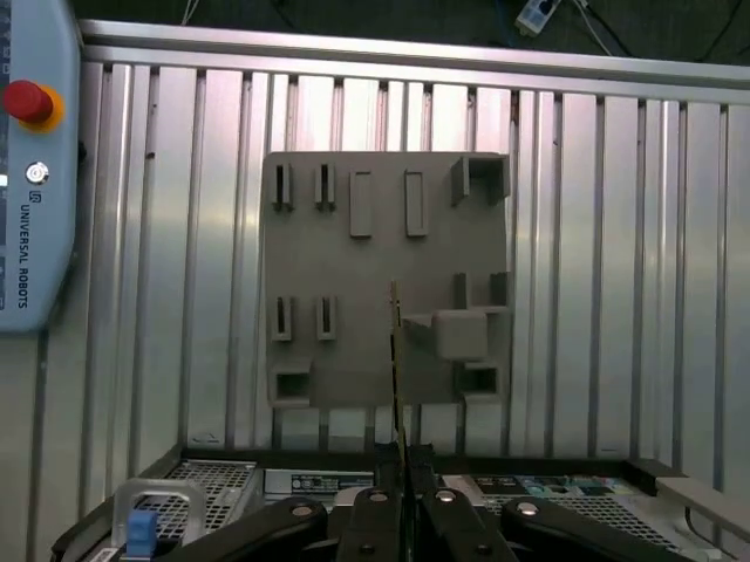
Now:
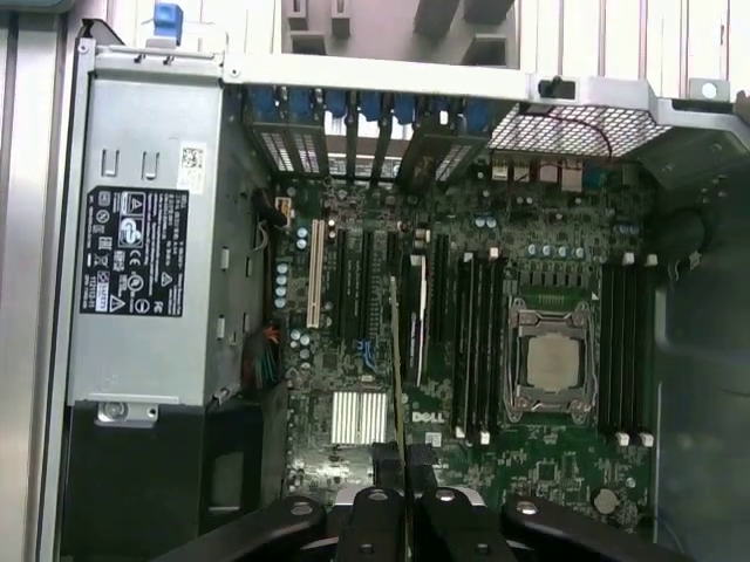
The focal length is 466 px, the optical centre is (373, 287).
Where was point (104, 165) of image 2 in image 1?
out of view
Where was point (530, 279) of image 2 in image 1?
out of view
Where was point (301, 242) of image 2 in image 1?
out of view
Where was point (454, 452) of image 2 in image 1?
out of view
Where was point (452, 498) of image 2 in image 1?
on the gripper
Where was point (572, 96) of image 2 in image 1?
out of view
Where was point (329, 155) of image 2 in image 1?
hidden
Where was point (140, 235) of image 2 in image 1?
out of view
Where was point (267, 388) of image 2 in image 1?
out of view
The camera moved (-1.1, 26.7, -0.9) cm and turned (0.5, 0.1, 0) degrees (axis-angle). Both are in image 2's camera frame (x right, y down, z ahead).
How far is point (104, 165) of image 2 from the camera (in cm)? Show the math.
Match in image 1: out of view, so can't triangulate
Depth by eye ≈ 23.0 cm
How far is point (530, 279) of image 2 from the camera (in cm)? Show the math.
Match in image 1: out of view, so can't triangulate
Depth by eye ≈ 38.9 cm
